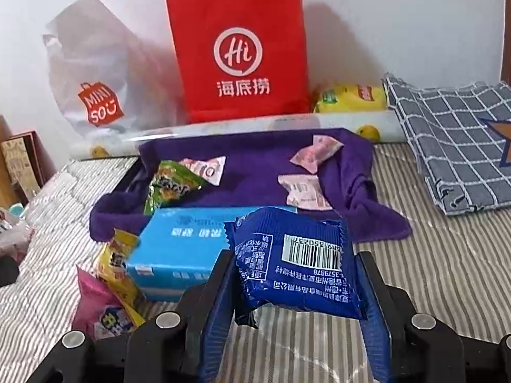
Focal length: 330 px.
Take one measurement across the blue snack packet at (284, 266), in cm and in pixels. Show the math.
True span ≈ 3.9 cm
Opposite edges: (239, 272), (354, 258)
Span in pixels = √((354 - 239)² + (272 - 258)²) = 116 px
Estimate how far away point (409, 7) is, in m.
0.560
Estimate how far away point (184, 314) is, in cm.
7.6
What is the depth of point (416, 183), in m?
0.429
